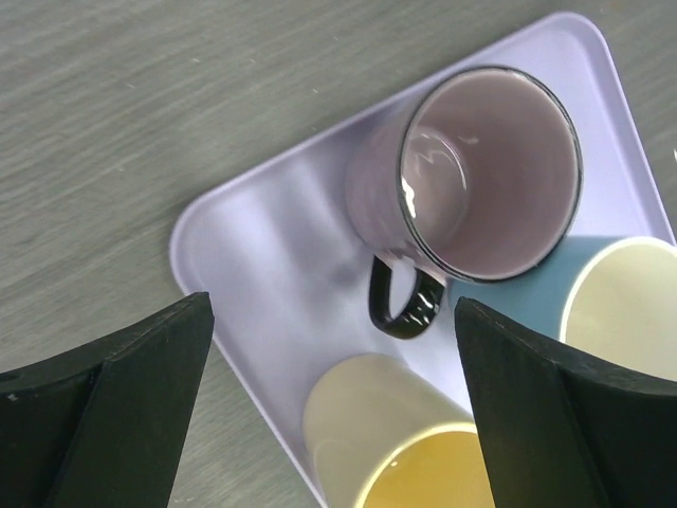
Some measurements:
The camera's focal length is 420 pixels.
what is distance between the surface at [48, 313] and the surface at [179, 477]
11.3 cm
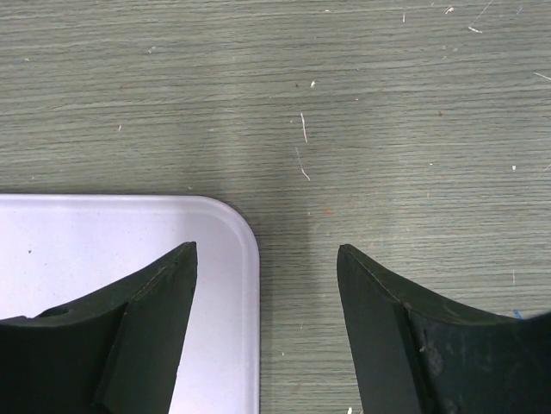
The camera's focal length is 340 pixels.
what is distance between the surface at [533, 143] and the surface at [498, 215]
4.5 cm
